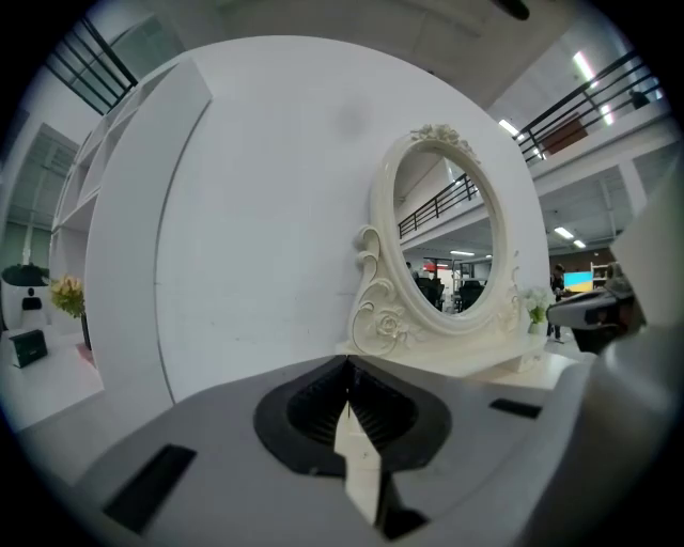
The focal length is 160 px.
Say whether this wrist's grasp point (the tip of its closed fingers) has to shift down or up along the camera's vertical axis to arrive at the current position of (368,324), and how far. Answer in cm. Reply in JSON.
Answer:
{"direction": "down", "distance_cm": 6.6}

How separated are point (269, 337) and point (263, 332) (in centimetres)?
2.1

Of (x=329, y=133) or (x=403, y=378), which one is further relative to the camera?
(x=329, y=133)

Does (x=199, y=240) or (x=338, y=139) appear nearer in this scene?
(x=199, y=240)

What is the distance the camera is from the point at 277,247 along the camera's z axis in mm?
406

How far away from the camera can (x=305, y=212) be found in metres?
0.415

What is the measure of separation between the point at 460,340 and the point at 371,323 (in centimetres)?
29.4

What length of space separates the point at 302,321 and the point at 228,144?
2.122 feet

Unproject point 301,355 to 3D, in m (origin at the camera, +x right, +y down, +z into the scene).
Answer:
(-0.114, 0.220, 0.400)

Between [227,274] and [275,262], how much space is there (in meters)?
0.146

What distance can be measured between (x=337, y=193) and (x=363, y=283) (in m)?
0.261

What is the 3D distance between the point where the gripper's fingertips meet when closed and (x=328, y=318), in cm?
31.5

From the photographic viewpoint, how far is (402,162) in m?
0.427

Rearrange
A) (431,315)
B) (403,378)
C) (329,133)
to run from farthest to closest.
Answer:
(329,133), (431,315), (403,378)

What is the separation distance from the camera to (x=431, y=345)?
0.391m

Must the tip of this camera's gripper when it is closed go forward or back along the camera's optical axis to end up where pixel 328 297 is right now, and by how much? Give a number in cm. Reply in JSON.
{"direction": "forward", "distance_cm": 30.8}

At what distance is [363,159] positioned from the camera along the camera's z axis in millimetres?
434

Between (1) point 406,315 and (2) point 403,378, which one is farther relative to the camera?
(1) point 406,315

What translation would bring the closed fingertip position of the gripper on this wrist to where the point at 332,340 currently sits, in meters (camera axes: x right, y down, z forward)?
(-0.038, 0.124, 0.300)

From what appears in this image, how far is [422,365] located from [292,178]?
1.985 feet

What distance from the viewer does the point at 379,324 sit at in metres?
0.359

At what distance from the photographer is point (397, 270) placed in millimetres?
373

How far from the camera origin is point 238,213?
39.6cm

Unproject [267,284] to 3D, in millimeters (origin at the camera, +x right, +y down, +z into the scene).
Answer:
(-202, 28, 401)

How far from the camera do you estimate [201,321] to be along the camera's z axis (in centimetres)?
37.2

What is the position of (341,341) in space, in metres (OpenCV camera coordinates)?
(-0.007, 0.180, 0.410)

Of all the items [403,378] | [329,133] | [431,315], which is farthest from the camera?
[329,133]
